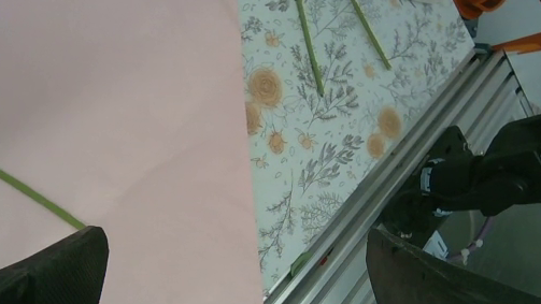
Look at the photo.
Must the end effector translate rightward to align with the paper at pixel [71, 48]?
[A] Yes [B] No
[B]
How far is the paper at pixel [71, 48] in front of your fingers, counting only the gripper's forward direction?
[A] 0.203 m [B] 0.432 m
[A]
